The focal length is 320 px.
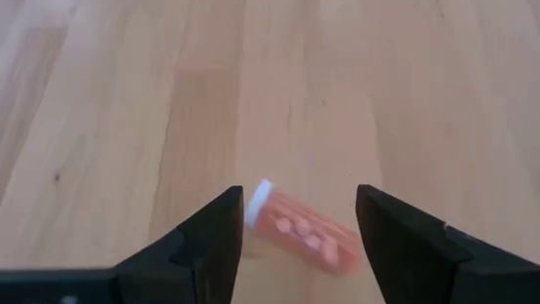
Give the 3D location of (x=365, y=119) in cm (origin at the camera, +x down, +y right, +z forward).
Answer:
(-2.3, 6.6, 21.6)

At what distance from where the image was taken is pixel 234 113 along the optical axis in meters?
0.219

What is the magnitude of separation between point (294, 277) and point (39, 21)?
11.08 inches

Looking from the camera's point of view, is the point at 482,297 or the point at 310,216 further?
the point at 310,216

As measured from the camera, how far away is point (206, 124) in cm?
21.6

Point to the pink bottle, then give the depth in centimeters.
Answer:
[297, 231], 18.6 centimeters

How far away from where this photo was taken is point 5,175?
7.96 inches

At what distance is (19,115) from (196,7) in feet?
0.507

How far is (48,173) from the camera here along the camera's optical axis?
0.202 meters

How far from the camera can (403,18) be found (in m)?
0.253

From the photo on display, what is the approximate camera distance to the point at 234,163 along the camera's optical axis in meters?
0.204

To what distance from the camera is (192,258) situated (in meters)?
0.060

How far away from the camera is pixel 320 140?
8.25 inches

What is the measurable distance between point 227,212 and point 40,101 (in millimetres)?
216

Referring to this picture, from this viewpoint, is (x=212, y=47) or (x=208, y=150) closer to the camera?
(x=208, y=150)

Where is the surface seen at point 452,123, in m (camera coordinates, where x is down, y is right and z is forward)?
(-0.020, 0.126, 0.214)

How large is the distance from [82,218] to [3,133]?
0.091 m

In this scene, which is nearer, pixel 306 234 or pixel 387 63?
pixel 306 234
